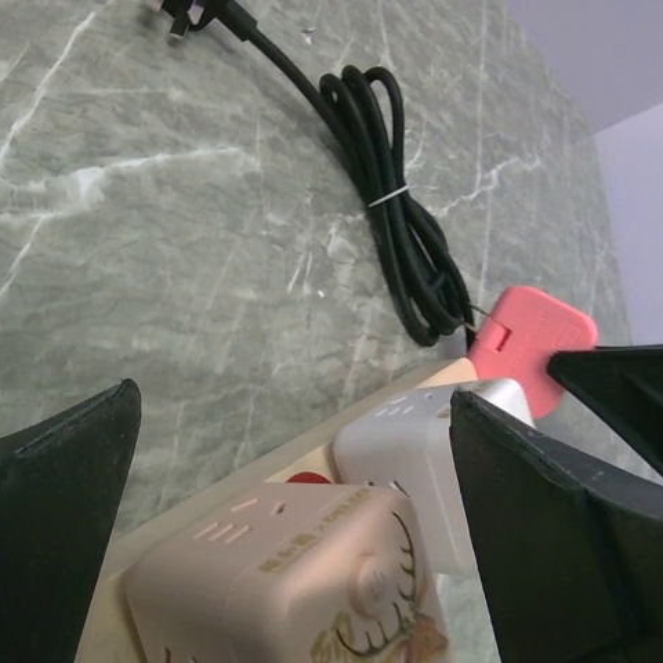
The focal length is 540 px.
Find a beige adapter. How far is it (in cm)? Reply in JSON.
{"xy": [303, 572], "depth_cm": 11.0}
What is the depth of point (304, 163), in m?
0.286
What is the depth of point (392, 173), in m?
0.299
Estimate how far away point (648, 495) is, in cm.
7.9
